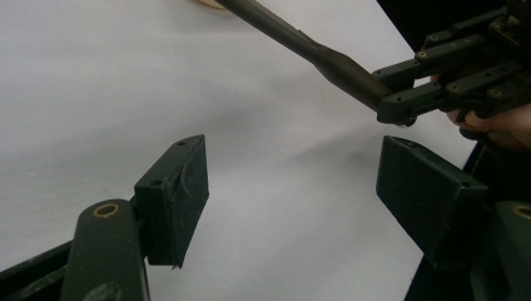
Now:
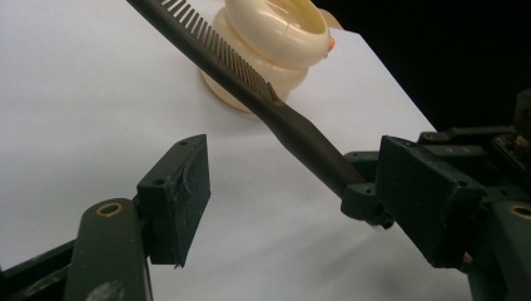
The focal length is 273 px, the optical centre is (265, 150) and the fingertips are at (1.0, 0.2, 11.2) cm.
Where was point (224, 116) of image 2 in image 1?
[197, 15]
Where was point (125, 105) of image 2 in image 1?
out of view
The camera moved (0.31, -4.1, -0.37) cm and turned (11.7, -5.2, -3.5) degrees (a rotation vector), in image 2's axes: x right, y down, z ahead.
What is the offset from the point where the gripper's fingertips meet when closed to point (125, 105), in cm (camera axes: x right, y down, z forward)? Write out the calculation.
In image 1: out of view, so can't triangulate
Depth ≈ 21.5 cm
Right of the camera = (x − centre x) × depth ÷ focal length = (125 − 265) × 21.5 ÷ 273 = -11.0 cm
Down from the camera = (y − centre y) × depth ÷ focal length = (105 − 150) × 21.5 ÷ 273 = -3.5 cm
From the fingertips = (right, down, depth) − fingertips = (-11.0, -3.5, 21.5) − (1.0, 0.2, 11.2) = (-12.0, -3.7, 10.3) cm
Between the fingers? no
